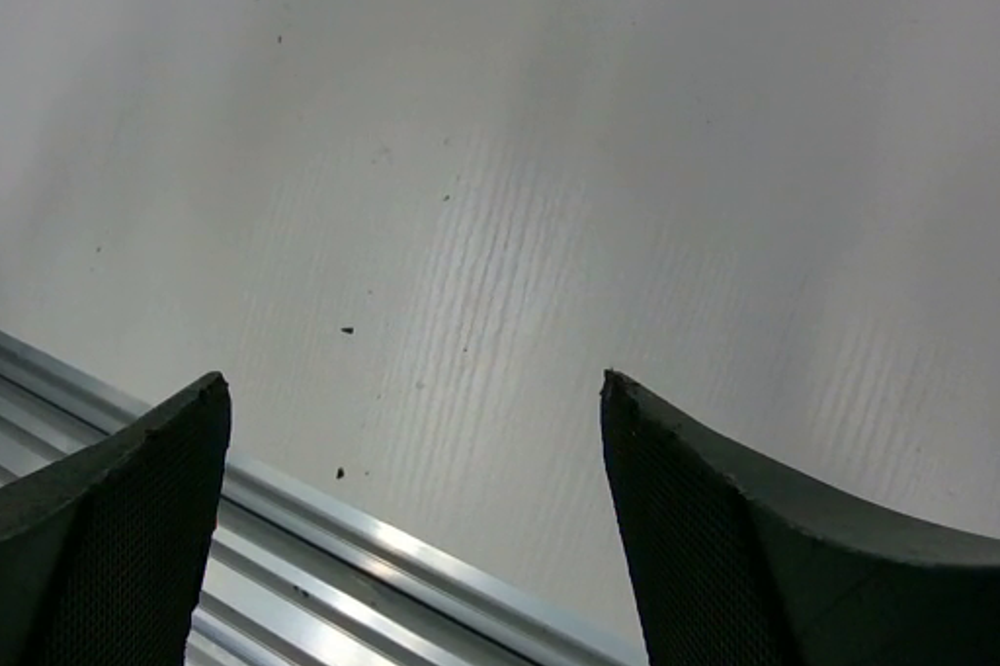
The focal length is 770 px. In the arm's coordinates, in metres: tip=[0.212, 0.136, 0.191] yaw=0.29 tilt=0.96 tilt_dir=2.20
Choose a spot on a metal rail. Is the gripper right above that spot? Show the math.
Metal rail: at (340, 633)
Going straight down, the gripper lands at: (604, 339)
Offset right in the picture ~ -0.129 m
Offset up in the picture ~ -0.145 m
Picture right, in the arm's axes = (cos(yaw), sin(yaw)) = (cos(0.29), sin(0.29)) = (0.958, 0.286)
Picture up, in the arm's axes = (-sin(yaw), cos(yaw)) = (-0.286, 0.958)
Move = offset right * picture right + offset up * picture up = -0.129 * (0.958, 0.286) + (-0.145) * (-0.286, 0.958) = (-0.082, -0.176) m
Target = tip + move = (0.212, 0.136) + (-0.082, -0.176) = (0.130, -0.040) m
Distance to move = sqrt((-0.082)**2 + (-0.176)**2) = 0.194 m
Lined up (within 0.02 m)? 0.194 >= 0.02, so no
